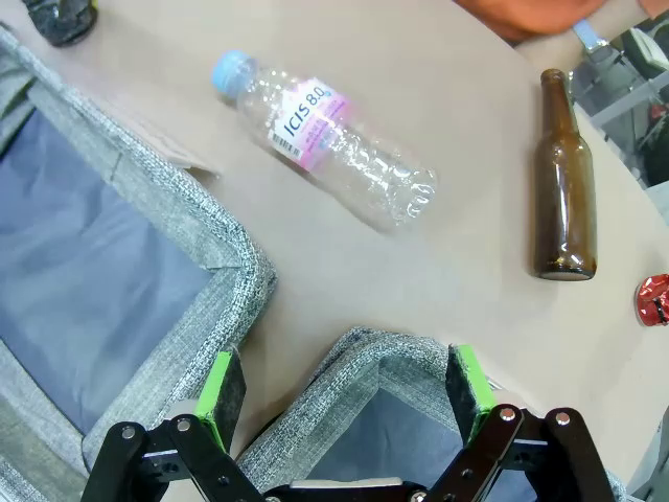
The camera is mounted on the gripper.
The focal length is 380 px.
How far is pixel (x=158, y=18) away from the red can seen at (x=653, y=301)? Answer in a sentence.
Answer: Pixel (x=158, y=18) and the red can seen at (x=653, y=301) are 0.547 m apart.
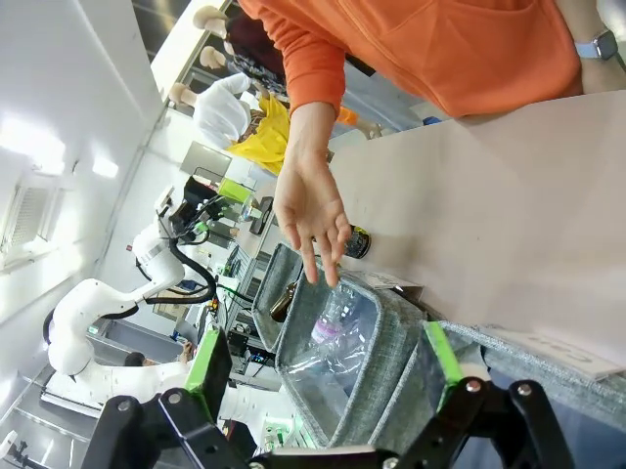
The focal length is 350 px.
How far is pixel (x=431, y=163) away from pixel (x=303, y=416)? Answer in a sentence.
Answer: Pixel (x=431, y=163) and pixel (x=303, y=416) are 0.470 m apart.
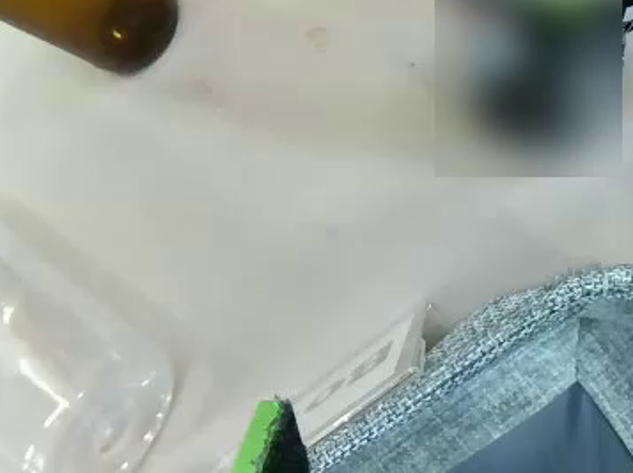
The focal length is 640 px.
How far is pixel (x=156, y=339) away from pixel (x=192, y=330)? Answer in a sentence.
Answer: Pixel (x=156, y=339) and pixel (x=192, y=330) are 0.020 m apart.
